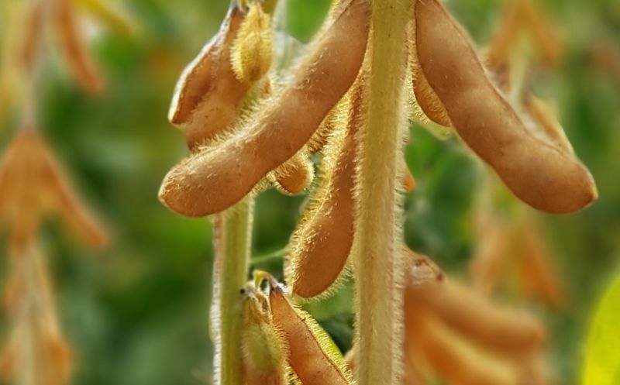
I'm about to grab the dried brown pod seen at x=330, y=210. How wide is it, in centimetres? 0.8
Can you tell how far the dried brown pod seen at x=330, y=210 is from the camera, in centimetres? 30.0
